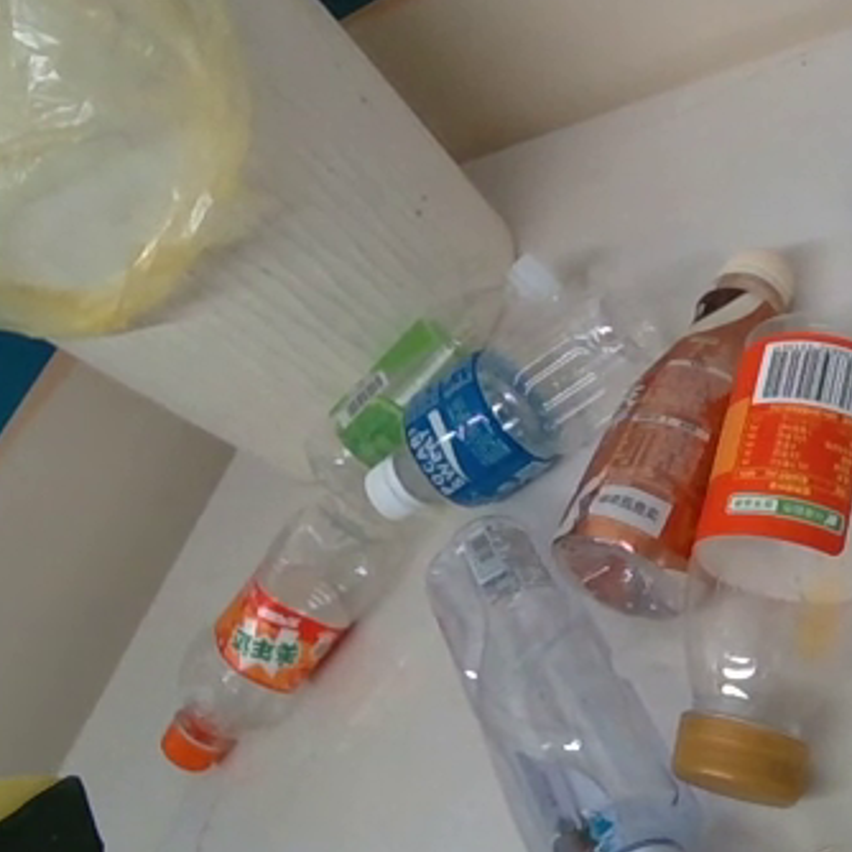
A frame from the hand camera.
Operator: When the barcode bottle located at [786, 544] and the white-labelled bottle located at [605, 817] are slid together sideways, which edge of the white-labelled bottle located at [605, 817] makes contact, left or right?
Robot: right
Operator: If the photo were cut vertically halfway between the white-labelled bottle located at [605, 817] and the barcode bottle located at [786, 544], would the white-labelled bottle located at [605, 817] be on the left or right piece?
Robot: left
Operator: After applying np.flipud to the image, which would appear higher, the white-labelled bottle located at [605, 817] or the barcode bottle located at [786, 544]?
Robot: the white-labelled bottle
